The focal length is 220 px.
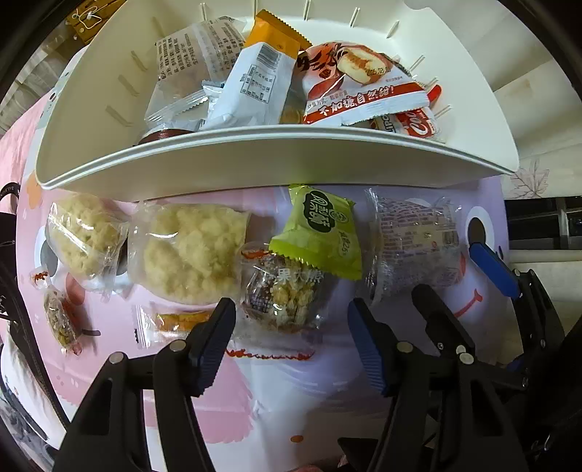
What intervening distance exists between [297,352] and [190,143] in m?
0.15

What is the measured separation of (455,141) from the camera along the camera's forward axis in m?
0.15

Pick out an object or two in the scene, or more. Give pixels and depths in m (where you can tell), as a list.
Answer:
- clear-wrapped nut snack (280, 294)
- barcode (449, 237): 0.133 m
- white bin (255, 160): 0.094 m
- green packet (320, 232): 0.111 m

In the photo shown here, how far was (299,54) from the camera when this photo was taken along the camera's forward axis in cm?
13.4

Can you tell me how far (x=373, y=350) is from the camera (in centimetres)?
7.7

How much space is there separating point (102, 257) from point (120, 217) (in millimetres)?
34

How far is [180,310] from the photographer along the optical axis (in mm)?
145

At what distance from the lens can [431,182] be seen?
145 millimetres

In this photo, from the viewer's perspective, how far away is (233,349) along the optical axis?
14.4 cm

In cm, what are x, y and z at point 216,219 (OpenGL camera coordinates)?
(-4.2, 1.5, -12.2)

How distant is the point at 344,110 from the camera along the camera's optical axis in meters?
0.12

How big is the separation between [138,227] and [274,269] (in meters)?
0.09

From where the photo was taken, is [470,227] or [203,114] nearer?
[203,114]

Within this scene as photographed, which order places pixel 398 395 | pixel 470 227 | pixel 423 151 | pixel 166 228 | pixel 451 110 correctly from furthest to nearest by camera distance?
1. pixel 470 227
2. pixel 451 110
3. pixel 166 228
4. pixel 423 151
5. pixel 398 395

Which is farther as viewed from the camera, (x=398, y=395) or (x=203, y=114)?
(x=203, y=114)

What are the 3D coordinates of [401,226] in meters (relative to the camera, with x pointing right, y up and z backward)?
(0.070, 0.012, -0.128)

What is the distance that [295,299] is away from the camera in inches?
4.82

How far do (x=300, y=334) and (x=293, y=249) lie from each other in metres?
0.08
